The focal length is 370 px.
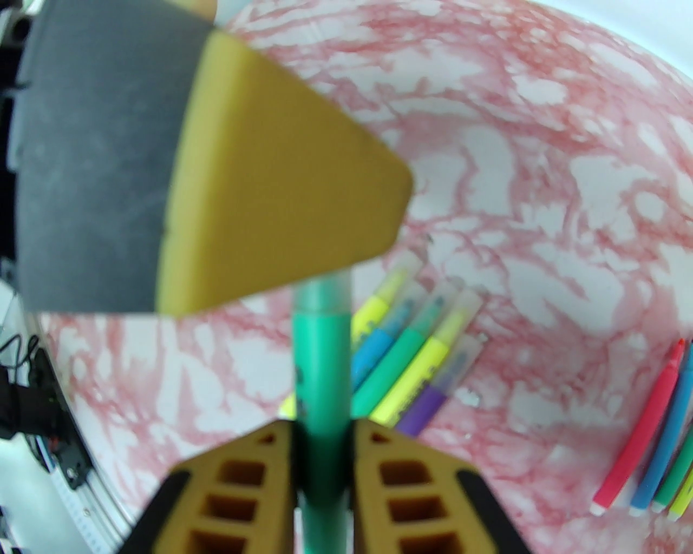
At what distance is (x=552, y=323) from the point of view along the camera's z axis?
0.182m

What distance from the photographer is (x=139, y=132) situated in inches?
1.38

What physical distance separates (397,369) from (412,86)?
237mm

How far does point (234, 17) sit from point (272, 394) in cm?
57.7

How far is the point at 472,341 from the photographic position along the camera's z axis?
191 millimetres

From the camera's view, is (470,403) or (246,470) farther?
(470,403)

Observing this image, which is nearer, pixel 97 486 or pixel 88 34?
pixel 88 34

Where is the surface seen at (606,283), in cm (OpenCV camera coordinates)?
(18.0, 1.4, 17.4)

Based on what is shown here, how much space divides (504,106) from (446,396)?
225 mm

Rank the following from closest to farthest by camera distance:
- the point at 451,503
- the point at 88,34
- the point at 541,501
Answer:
1. the point at 88,34
2. the point at 451,503
3. the point at 541,501

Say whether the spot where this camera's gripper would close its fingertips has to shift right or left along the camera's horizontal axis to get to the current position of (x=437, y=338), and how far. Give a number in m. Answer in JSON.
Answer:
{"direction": "right", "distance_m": 0.063}

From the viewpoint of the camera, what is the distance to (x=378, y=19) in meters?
0.345

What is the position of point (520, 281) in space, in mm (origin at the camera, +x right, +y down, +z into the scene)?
(121, 12, 199)

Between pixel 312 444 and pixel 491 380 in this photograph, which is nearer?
pixel 312 444

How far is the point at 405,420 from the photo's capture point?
18.6 cm

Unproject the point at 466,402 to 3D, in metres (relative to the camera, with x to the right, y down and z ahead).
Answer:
(0.083, 0.082, 0.187)

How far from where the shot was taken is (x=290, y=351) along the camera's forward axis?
0.239 meters

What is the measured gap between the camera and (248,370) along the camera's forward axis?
0.805 feet

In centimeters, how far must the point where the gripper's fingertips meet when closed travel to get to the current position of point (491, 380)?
13.7

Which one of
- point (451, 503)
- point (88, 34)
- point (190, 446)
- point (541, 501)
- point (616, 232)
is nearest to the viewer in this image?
point (88, 34)

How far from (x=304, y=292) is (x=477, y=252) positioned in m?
0.171

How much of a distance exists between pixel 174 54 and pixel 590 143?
11.45 inches

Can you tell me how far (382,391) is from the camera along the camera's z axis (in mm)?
197

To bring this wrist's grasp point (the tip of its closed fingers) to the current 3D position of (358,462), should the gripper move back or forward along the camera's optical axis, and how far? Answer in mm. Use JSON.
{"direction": "back", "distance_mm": 23}

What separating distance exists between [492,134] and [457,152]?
3.4 centimetres

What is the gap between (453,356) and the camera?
191 mm

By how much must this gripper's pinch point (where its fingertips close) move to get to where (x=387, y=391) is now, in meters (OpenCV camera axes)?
(0.034, 0.026, 0.108)
